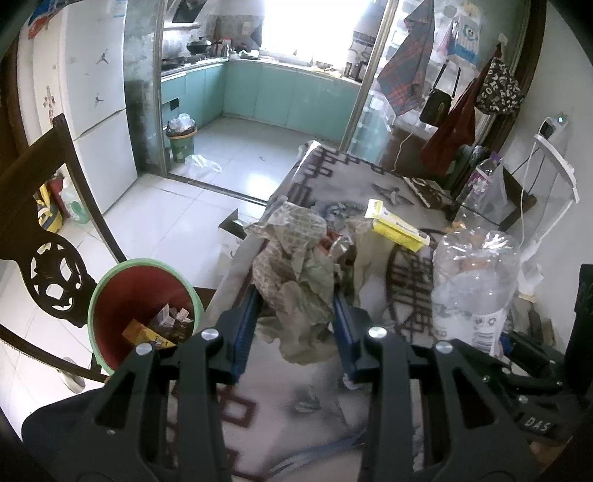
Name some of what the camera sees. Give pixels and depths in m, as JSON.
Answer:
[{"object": "red bin", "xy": [122, 296], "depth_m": 0.371}, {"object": "table", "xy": [282, 400], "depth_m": 0.219}]

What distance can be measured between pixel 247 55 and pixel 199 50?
0.58 meters

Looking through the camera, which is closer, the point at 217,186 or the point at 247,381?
the point at 247,381

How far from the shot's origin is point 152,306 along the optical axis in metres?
0.46

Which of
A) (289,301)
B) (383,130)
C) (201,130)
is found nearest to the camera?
(289,301)

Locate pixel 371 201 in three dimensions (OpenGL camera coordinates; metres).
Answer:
(0.160, 0.065, -0.459)

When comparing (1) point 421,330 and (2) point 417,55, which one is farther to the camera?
(2) point 417,55

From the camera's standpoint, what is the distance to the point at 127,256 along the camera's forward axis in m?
1.05

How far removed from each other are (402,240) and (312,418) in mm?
362

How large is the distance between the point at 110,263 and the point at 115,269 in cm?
98.2

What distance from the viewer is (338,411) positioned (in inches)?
8.56

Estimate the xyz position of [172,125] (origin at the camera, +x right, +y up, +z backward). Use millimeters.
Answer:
(-1005, 876, -1520)

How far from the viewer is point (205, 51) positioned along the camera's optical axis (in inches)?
68.68

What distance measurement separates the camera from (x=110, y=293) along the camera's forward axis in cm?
33.8

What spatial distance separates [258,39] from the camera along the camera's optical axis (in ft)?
6.97

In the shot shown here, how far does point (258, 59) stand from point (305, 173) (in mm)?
2460

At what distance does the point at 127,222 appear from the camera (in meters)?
1.20

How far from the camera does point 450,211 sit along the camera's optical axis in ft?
1.84
